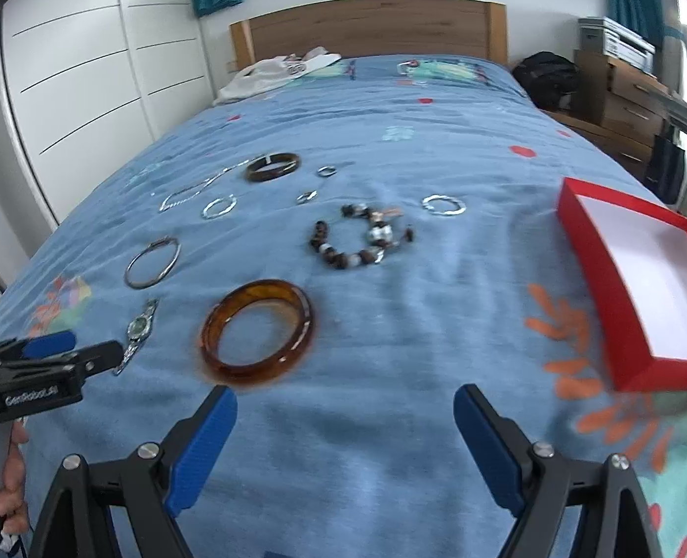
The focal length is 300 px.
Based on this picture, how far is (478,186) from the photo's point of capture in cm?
29.2

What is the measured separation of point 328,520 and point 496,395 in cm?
10.1

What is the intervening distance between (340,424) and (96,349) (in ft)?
0.539

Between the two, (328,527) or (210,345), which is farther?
(210,345)

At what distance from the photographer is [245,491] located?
0.114 meters

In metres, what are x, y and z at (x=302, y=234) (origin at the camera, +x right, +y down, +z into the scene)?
(-0.034, -0.037, 0.247)

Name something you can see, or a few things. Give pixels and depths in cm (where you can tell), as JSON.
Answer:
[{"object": "empty red box", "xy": [655, 277]}, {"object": "black bag", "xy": [547, 80], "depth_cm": 99.7}, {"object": "wooden headboard", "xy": [368, 25]}]

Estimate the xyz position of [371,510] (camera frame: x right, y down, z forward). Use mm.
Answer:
(12, 101, 104)

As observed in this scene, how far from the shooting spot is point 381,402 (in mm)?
139

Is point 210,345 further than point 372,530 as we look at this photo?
Yes

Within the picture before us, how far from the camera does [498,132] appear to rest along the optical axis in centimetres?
45.7

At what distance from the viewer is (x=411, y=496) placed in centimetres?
10.7

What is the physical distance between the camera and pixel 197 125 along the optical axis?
0.833 m

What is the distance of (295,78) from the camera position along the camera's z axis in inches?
44.44

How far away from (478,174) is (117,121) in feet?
4.880

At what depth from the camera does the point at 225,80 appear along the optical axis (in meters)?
1.611

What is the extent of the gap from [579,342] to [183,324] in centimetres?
27.0

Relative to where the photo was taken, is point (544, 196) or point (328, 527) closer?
point (328, 527)
